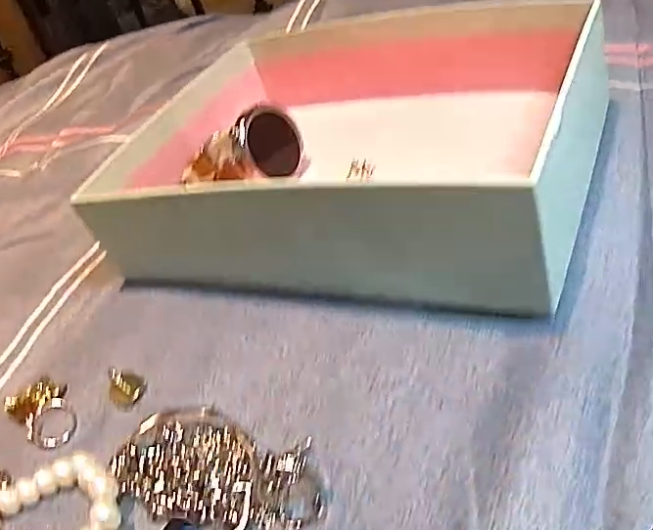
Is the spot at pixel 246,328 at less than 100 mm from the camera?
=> no
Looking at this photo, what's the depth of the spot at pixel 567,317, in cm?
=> Its depth is about 17 cm.
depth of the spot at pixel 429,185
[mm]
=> That's 157 mm.
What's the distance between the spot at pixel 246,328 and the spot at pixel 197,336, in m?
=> I'd say 0.02 m.
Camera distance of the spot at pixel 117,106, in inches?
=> Around 20 in.
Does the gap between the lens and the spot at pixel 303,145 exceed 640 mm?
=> no
